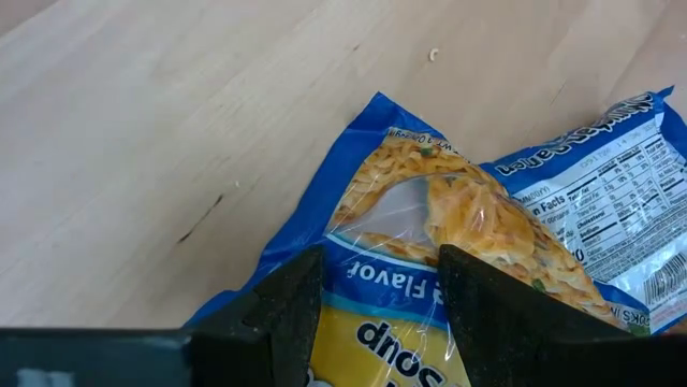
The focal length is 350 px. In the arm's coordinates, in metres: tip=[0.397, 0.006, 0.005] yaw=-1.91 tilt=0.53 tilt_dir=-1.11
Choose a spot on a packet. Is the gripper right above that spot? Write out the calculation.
Packet: at (597, 182)
Going straight down, the gripper lands at: (378, 258)
Error right in the picture: about 0.089 m
Error up in the picture: about 0.025 m
Picture right, in the arm's axes = (cos(yaw), sin(yaw)) = (cos(-1.91), sin(-1.91)) = (-0.333, -0.943)
Picture up, in the arm's axes = (-sin(yaw), cos(yaw)) = (0.943, -0.333)
Move = error right * picture right + error up * picture up = 0.089 * (-0.333, -0.943) + 0.025 * (0.943, -0.333) = (-0.006, -0.092) m
Target = tip + move = (0.397, 0.006) + (-0.006, -0.092) = (0.391, -0.086) m
Length of the move = sqrt((-0.006)^2 + (-0.092)^2) = 0.092 m
Lined up (within 0.02 m)? 0.092 >= 0.02, so no
